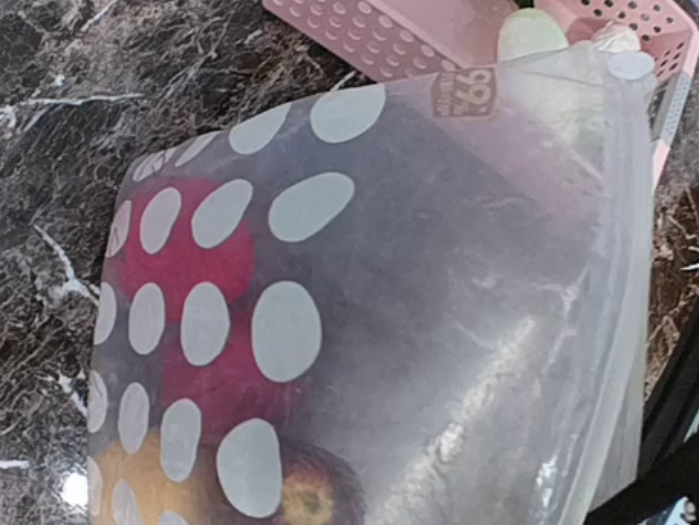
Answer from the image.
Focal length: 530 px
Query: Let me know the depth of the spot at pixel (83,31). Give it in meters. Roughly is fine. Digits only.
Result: 0.31
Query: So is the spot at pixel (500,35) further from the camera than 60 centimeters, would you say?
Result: no
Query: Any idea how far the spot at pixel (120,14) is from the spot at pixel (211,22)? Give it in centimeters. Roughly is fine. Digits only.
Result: 7
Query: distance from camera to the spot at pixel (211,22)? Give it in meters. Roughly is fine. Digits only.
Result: 0.33
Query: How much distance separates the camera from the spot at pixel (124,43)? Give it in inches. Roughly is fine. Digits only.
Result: 13
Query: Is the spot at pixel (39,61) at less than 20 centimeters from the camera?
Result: no
